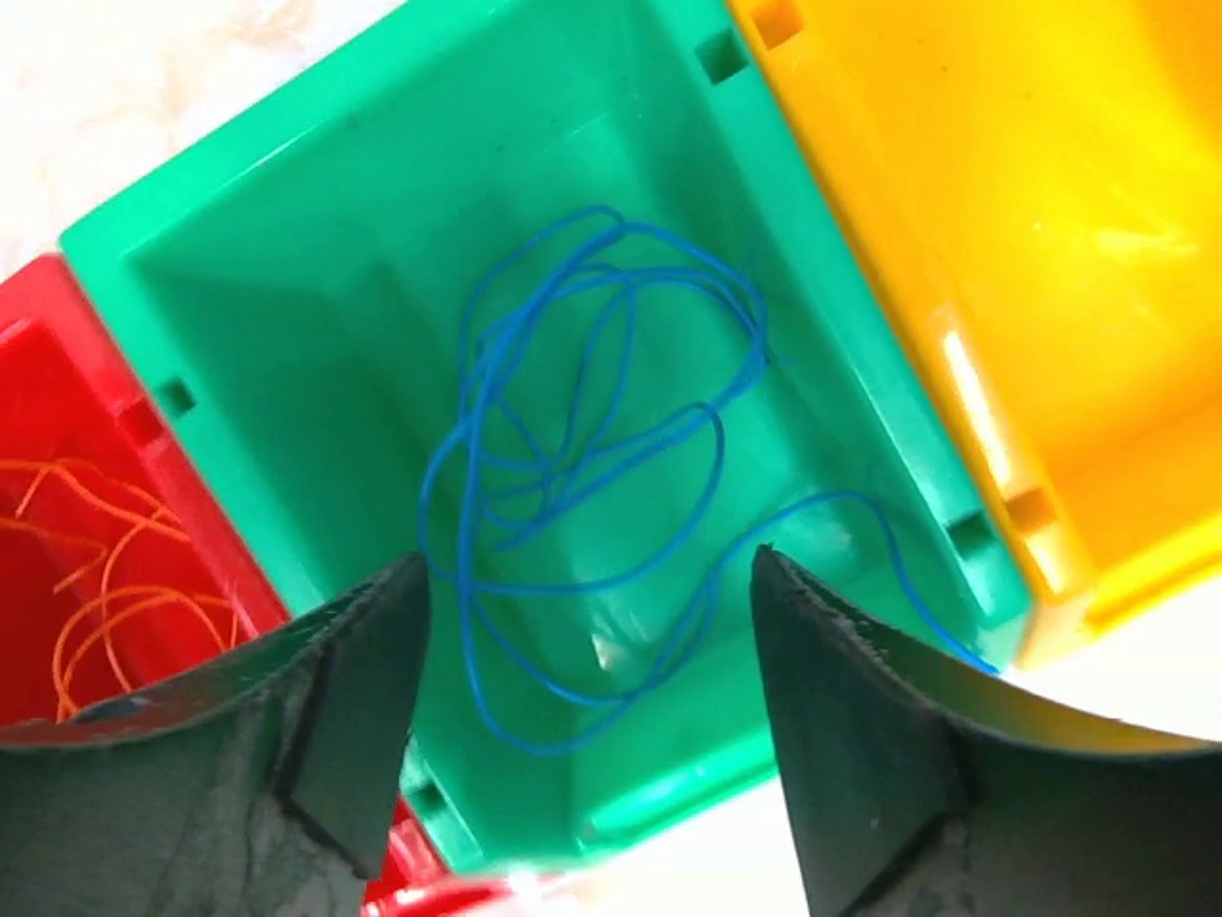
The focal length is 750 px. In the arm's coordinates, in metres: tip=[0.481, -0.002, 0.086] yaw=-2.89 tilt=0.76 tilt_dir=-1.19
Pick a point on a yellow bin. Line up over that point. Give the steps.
Yellow bin: at (1016, 157)
Spot straight below the gripper: (620, 511)
Error right in the image ≈ 0.100 m
Error up in the image ≈ 0.094 m
Image right, in the arm's axes = (cos(yaw), sin(yaw)) = (cos(-2.89), sin(-2.89)) = (-0.969, -0.249)
Image up, in the arm's axes = (-sin(yaw), cos(yaw)) = (0.249, -0.969)
Move = error right · image right + error up · image up = 0.100 · (-0.969, -0.249) + 0.094 · (0.249, -0.969) = (-0.073, -0.116) m
New position = tip + move = (0.481, -0.002) + (-0.073, -0.116) = (0.408, -0.118) m
Distance to move = √((-0.073)² + (-0.116)²) = 0.137 m
Lined up before moving (within 0.02 m)? 0.137 ≥ 0.02, so no
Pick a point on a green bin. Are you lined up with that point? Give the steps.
Green bin: at (281, 277)
Spot straight below the gripper: (620, 511)
Error right in the image ≈ -0.072 m
Error up in the image ≈ 0.059 m
Image right, in the arm's axes = (cos(yaw), sin(yaw)) = (cos(-2.89), sin(-2.89)) = (-0.969, -0.249)
Image up, in the arm's axes = (-sin(yaw), cos(yaw)) = (0.249, -0.969)
Move = error right · image right + error up · image up = -0.072 · (-0.969, -0.249) + 0.059 · (0.249, -0.969) = (0.084, -0.039) m
New position = tip + move = (0.481, -0.002) + (0.084, -0.039) = (0.565, -0.041) m
Distance to move = √(0.084² + (-0.039)²) = 0.093 m
Lined up (within 0.02 m)? 0.093 ≥ 0.02, so no
